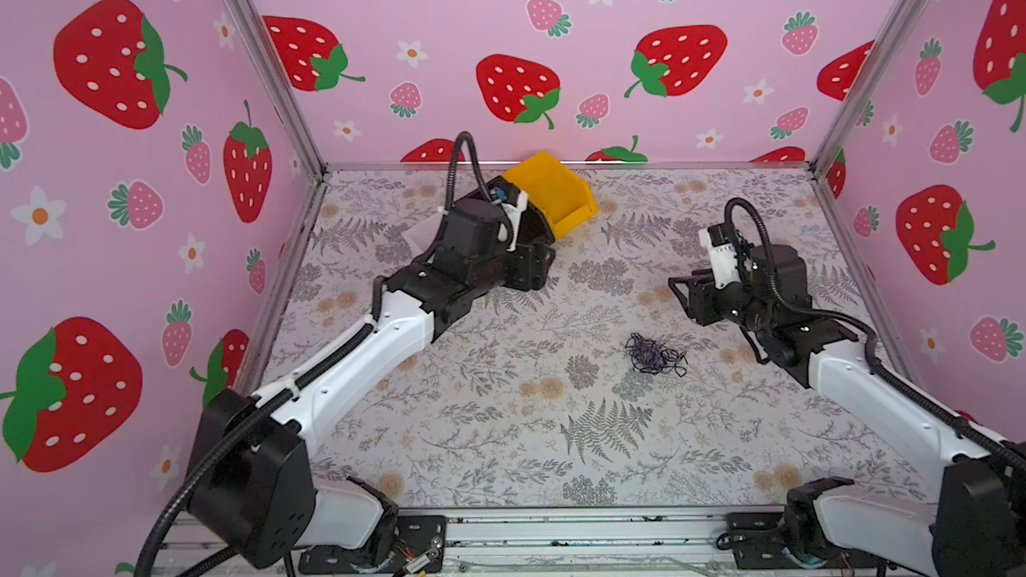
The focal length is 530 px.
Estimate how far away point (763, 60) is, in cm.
107.1
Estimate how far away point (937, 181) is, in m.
0.904
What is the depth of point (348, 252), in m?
1.088
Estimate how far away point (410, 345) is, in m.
0.552
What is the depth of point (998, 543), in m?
0.405
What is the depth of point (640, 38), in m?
1.031
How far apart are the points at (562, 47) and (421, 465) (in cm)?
78.6
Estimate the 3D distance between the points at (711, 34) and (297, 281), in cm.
94.2
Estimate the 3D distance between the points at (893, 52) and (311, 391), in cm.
113.0
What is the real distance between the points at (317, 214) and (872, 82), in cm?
119.1
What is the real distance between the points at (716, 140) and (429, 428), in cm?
87.0
